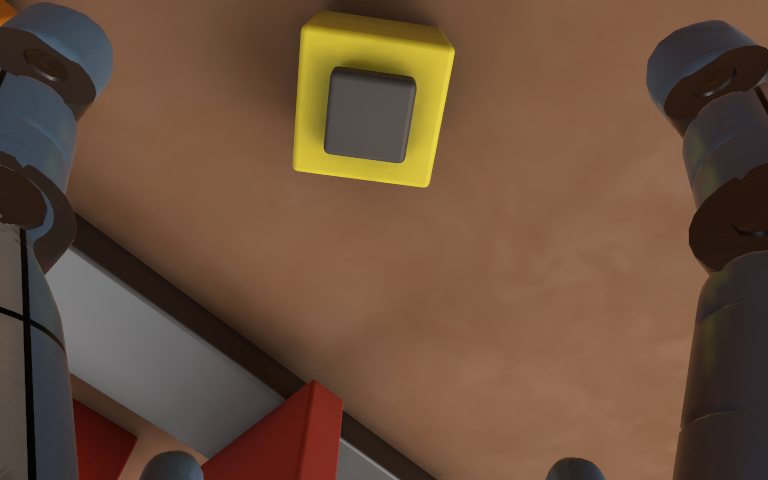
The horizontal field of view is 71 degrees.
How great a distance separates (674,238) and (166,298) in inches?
8.81

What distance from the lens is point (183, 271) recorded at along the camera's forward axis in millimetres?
245

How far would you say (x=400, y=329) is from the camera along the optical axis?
0.852ft

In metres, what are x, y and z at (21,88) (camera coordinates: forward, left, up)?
(0.077, 0.051, 0.021)

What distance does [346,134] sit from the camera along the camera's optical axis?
16.0cm

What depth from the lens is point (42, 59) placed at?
0.278 ft

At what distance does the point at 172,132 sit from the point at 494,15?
130mm

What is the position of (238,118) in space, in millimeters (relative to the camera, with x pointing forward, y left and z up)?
(211, 57, 47)

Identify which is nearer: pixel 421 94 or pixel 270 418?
pixel 421 94

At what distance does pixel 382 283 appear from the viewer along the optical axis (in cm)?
24.7

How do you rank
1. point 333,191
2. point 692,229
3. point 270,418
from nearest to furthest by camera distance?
point 692,229 → point 333,191 → point 270,418

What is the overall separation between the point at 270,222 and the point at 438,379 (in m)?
0.117

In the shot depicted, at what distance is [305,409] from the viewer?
0.232 metres

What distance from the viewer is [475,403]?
28.2cm

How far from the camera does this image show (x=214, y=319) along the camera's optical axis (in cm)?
25.2

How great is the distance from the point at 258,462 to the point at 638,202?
7.68 inches

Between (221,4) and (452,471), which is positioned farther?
(452,471)

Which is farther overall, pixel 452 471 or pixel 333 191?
pixel 452 471

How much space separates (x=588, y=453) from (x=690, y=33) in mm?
261

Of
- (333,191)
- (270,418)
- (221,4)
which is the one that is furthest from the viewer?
(270,418)

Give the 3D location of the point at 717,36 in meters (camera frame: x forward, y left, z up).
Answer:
(0.094, -0.058, 0.035)

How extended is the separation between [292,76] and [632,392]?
227mm

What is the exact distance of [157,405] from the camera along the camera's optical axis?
256mm
